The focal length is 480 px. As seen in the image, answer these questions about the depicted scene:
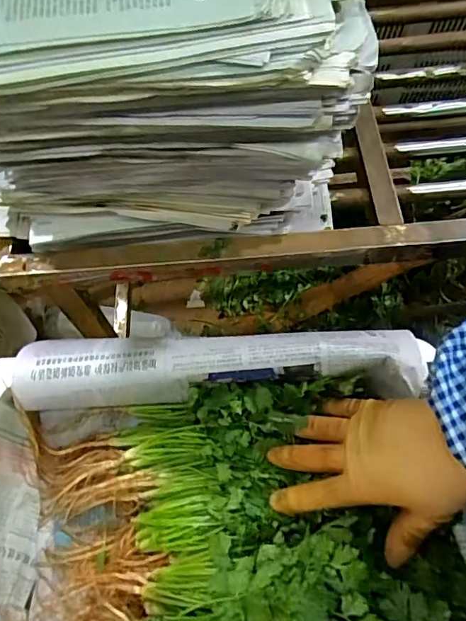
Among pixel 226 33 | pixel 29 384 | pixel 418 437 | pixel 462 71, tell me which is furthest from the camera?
pixel 462 71

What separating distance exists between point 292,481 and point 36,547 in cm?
25.5

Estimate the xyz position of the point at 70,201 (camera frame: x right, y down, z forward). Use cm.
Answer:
(-15.6, -10.6, 43.8)

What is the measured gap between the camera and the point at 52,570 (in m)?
0.498

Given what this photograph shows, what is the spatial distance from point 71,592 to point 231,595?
0.190m

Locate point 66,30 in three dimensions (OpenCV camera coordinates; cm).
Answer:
(-10.1, -16.9, 26.4)

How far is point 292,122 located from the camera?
0.306 meters

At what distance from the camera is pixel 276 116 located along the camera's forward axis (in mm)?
302

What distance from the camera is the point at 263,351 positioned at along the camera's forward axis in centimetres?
45.6

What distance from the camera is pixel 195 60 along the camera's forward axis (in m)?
0.268

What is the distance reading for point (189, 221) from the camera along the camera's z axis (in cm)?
44.3

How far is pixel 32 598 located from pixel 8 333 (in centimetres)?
87.8

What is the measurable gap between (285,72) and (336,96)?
47mm

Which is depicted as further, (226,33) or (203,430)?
(203,430)

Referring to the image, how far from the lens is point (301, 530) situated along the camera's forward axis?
16.66 inches

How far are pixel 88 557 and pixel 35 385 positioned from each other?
0.608 feet

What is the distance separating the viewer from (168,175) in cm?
40.6

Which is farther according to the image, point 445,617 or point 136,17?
point 445,617

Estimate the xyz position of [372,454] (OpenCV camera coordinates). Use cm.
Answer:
(10.6, 10.8, 39.2)

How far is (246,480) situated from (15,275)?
30.7cm

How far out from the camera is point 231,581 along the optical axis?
40.3 cm

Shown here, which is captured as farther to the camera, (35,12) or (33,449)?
(33,449)

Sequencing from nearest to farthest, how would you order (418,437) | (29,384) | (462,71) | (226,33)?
(226,33) → (418,437) → (29,384) → (462,71)
